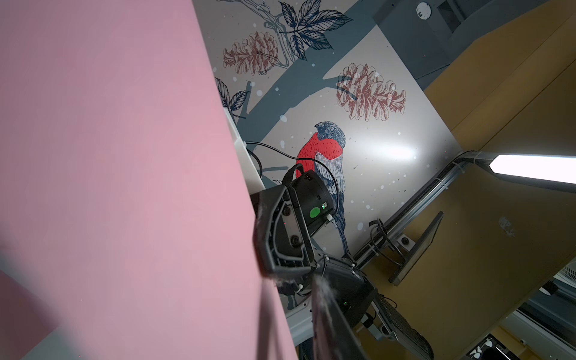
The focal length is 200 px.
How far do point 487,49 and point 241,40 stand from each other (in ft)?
4.75

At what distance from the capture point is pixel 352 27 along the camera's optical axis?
0.62 m

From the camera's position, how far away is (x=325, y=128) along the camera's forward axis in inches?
26.03

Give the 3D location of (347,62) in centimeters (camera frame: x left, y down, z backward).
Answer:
(-19.1, -33.2, -63.4)

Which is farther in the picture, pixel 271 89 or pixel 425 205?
pixel 425 205

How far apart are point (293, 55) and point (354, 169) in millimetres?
392

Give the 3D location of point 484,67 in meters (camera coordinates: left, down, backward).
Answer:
(-1.025, -0.526, -1.047)

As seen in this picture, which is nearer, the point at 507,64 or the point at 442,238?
the point at 442,238

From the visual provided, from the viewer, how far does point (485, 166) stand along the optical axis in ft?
1.95

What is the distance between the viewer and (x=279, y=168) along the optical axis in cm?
67.2

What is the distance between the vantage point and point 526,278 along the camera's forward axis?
84.5 cm

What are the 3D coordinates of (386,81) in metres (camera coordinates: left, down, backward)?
(-0.321, -0.285, -0.650)

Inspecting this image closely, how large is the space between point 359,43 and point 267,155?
17.12 inches

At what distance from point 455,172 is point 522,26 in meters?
1.05

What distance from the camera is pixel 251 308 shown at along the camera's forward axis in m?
0.08

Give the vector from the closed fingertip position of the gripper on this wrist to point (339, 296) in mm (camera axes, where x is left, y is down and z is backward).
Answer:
(-94, 150, -263)

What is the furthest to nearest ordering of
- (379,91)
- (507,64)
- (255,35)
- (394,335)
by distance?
(507,64) > (379,91) > (255,35) > (394,335)

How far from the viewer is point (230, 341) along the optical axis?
0.06 meters

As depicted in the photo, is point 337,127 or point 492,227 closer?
point 337,127

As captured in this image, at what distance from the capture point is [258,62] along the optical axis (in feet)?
2.02

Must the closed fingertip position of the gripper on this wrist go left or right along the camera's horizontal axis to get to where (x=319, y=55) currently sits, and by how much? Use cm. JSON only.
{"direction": "right", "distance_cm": 10.0}

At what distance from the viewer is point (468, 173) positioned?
77.7cm

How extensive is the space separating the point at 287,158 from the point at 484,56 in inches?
52.42

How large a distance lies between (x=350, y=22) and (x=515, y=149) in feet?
2.62

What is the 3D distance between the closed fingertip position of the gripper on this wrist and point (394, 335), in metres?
0.60

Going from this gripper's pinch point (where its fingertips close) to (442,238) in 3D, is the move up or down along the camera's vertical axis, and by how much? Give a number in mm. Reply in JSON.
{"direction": "down", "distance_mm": 186}

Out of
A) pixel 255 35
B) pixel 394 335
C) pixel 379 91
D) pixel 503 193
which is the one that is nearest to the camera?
pixel 394 335
